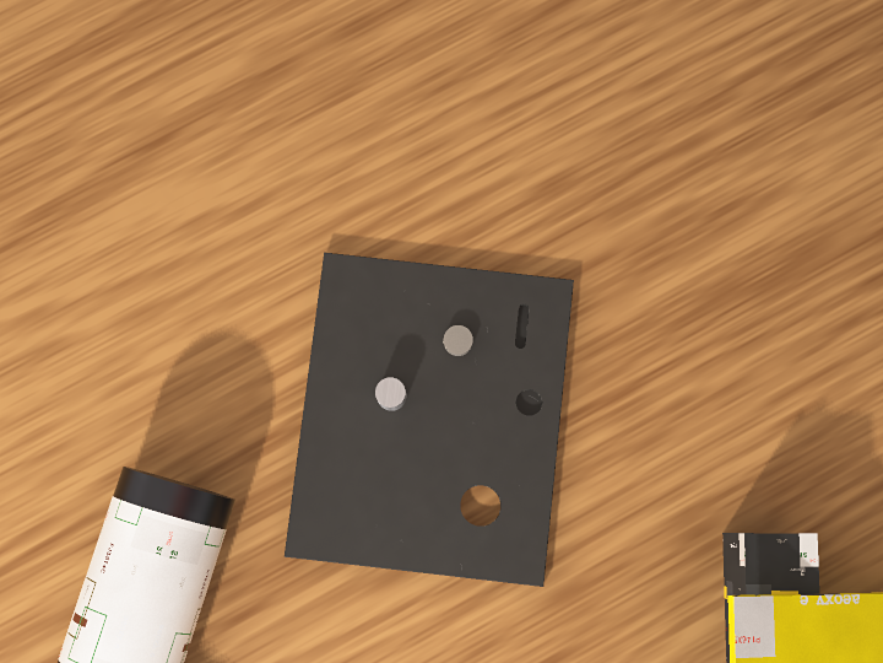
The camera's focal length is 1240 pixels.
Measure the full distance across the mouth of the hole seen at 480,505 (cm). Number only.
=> 2
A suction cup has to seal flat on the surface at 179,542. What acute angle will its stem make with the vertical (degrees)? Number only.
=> 29
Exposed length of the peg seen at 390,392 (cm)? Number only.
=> 2
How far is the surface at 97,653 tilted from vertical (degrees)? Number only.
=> 78
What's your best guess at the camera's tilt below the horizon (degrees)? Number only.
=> 81
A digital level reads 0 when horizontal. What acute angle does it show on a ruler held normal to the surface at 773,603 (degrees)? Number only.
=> 66
